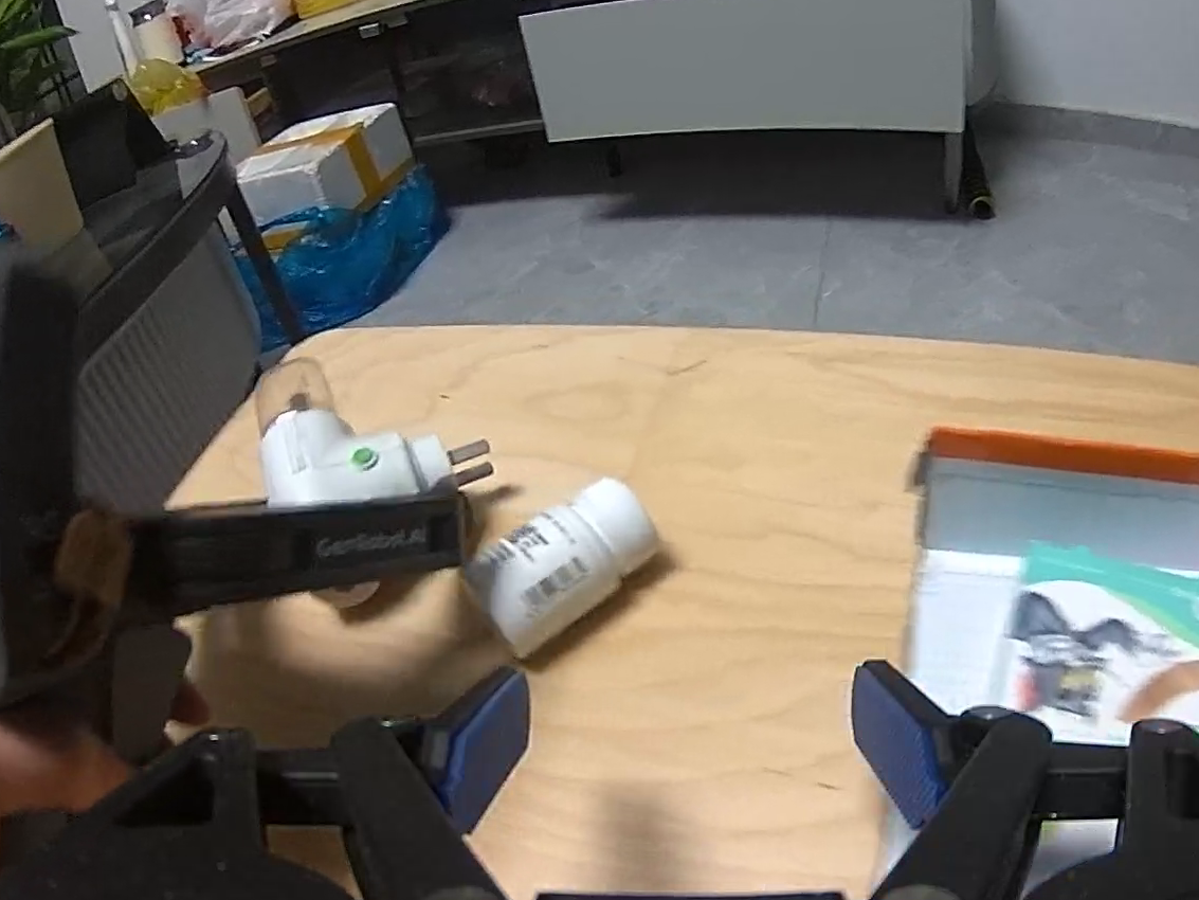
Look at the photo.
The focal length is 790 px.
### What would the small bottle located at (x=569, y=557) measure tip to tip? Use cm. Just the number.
5.6

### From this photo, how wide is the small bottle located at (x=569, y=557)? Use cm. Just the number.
3.2

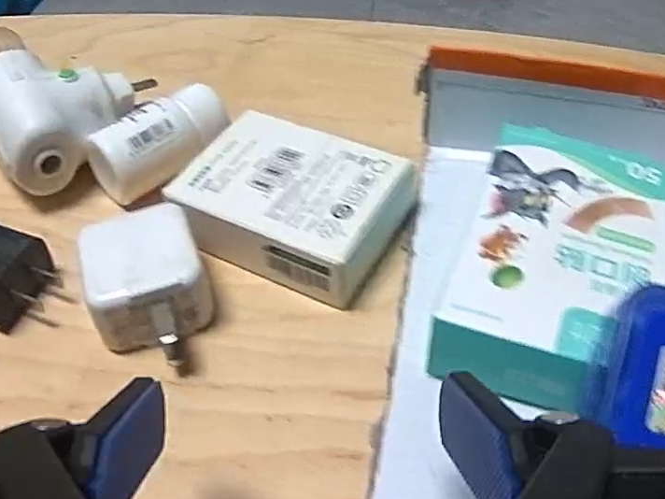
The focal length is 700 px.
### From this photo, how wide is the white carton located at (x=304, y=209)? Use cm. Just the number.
7.9

